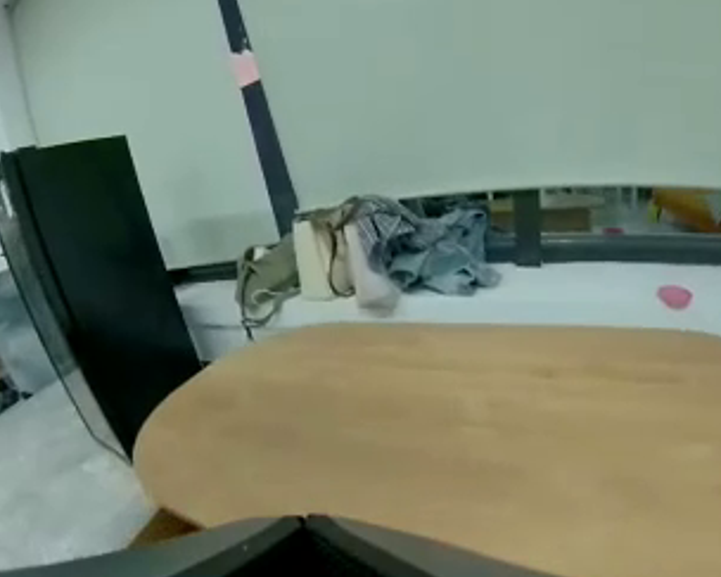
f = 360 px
**I'm trying to figure out how much farther back the surface at (375, 179) is than the surface at (522, 533). Any idea? Answer in a sentence.**
The depth offset of the surface at (375, 179) relative to the surface at (522, 533) is 91.4 cm.

**Depth check: is the surface at (321, 241) in front of the tabletop at (539, 454) from the camera's point of view? Write 1 for yes and 0 for no.**
0

**Tell me how far into the scene the surface at (295, 397) sits, measured from the camera. Answer in a sentence.**
In camera coordinates, the surface at (295, 397) has a depth of 48.4 cm.

**Need the closer of the surface at (544, 552) and the surface at (378, 305) to the camera. Answer in a sentence.**
Depth-wise, of the surface at (544, 552) and the surface at (378, 305), the nearer is the surface at (544, 552).

**i need the depth for the surface at (359, 364)
Answer in a sentence.**
From the viewpoint of this photo, the surface at (359, 364) is 55.0 cm away.

**how far away is the surface at (321, 241) from the tabletop at (539, 454)
Answer in a sentence.**
The tabletop at (539, 454) and the surface at (321, 241) sit about 84.1 cm from each other.

